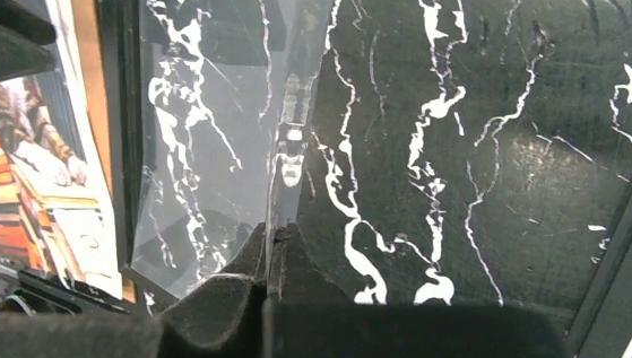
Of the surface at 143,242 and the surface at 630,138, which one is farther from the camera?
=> The surface at 143,242
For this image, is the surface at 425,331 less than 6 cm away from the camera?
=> Yes
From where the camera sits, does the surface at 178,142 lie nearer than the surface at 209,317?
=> No
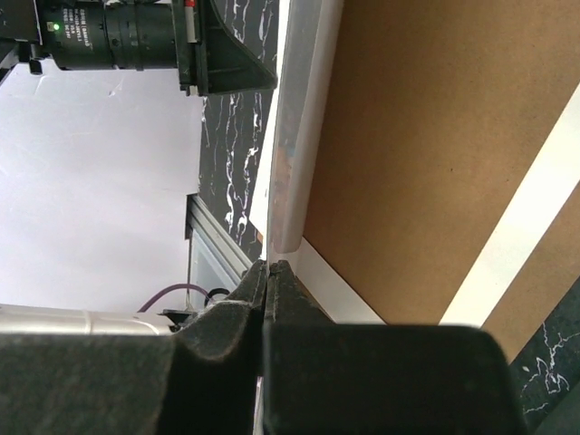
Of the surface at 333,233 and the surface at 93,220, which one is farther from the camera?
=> The surface at 93,220
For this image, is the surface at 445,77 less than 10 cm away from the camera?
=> No
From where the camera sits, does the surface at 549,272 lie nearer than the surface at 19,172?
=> Yes
